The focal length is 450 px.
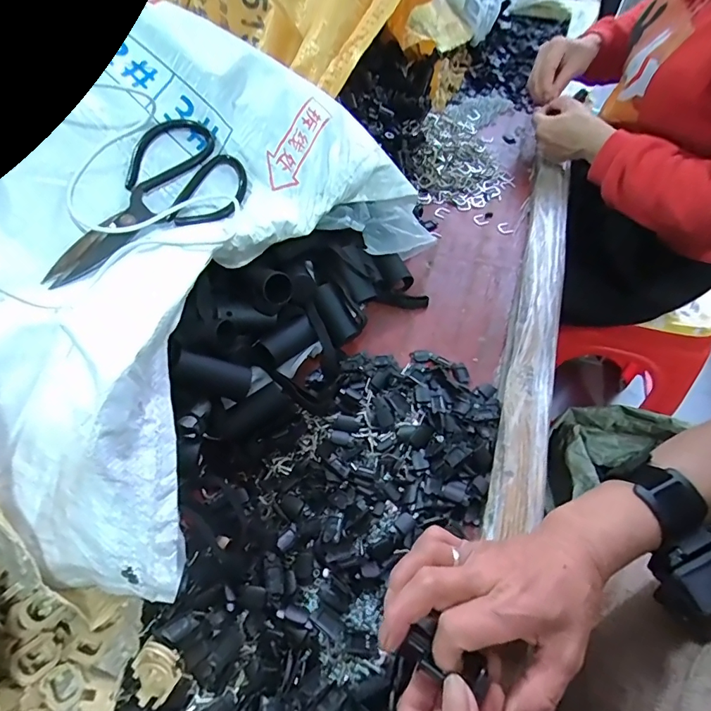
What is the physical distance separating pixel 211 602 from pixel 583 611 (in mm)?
236

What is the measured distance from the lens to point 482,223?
60.8cm

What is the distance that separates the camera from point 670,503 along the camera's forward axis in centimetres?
29.2

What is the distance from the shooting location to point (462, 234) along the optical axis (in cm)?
59.3

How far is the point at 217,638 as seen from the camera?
0.985ft

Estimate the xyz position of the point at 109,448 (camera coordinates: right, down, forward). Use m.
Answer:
(-0.146, 0.056, 0.268)

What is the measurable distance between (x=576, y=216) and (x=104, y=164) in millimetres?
598

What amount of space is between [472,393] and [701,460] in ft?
0.587

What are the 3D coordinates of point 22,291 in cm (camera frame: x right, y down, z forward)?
(-27.0, -5.2, 36.4)

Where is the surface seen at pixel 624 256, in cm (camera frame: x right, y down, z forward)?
(38.4, -14.1, 64.4)

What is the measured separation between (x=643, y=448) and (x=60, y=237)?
3.195ft

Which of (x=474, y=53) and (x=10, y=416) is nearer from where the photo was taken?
(x=10, y=416)

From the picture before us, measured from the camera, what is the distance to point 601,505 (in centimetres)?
30.3

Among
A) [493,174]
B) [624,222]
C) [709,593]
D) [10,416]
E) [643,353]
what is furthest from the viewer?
[643,353]

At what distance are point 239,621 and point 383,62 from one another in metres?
0.728

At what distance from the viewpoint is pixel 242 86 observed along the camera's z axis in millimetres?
448

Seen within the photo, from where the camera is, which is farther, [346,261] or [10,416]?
[346,261]

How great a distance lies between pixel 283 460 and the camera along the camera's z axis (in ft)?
1.235

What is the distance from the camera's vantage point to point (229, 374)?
0.374 m

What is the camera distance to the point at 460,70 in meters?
0.823

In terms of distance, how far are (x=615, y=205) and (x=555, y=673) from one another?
1.840 feet

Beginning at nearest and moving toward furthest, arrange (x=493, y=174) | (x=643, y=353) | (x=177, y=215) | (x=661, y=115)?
(x=177, y=215) < (x=661, y=115) < (x=493, y=174) < (x=643, y=353)

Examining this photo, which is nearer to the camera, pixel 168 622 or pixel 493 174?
pixel 168 622
